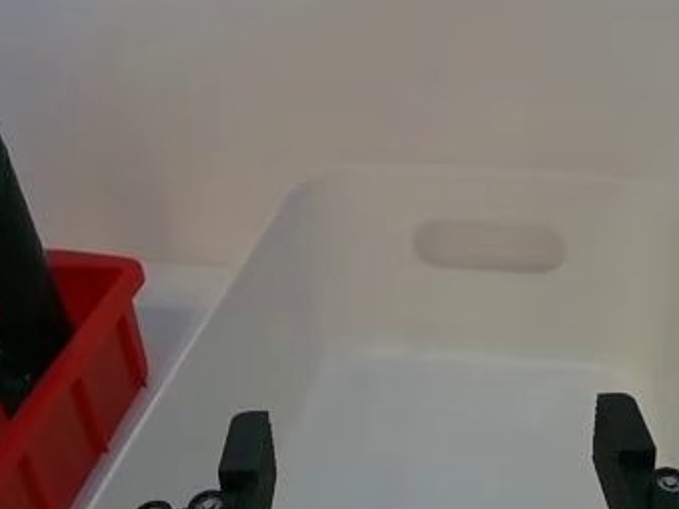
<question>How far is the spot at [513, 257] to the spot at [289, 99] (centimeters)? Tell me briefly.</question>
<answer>16.1 cm or so.</answer>
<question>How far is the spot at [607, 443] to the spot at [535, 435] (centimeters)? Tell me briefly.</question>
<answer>24.8 cm or so.</answer>
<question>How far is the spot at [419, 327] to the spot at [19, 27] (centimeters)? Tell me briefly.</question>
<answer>29.5 cm or so.</answer>
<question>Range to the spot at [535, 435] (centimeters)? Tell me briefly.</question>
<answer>Close to 39.1 cm.</answer>
